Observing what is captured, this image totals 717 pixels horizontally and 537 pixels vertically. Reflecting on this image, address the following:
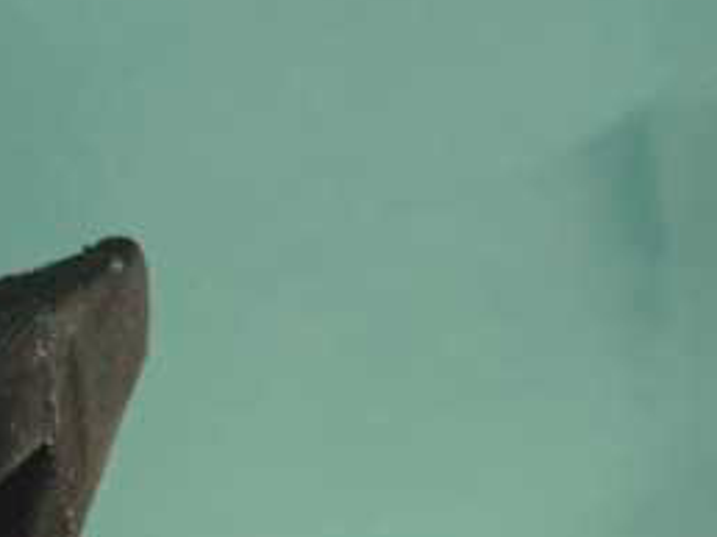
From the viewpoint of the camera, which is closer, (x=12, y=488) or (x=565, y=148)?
(x=12, y=488)

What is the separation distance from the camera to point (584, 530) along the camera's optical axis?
42.9 cm

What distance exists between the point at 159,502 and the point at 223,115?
0.098 meters

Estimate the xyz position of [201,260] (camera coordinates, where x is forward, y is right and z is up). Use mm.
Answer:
(396, -35, 2)

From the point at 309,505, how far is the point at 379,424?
0.027m

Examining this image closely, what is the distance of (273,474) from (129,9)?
0.117 meters

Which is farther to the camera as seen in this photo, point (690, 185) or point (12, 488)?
point (690, 185)

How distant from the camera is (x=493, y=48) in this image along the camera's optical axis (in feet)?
1.239

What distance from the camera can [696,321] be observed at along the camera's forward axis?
0.406 metres

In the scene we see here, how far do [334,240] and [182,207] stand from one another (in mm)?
35

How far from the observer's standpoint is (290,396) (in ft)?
1.349

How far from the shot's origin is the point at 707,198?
39.4cm

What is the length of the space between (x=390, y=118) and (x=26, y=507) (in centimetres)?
24.8

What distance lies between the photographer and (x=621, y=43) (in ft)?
1.240

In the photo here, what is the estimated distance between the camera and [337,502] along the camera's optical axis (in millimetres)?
424

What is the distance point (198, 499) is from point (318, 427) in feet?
0.112

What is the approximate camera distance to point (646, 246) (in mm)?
398

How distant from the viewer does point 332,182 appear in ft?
1.277

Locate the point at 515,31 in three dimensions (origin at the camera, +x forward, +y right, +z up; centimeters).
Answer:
(37.6, 3.4, 5.0)

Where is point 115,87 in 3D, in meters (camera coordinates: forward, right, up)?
(0.379, -0.052, 0.039)
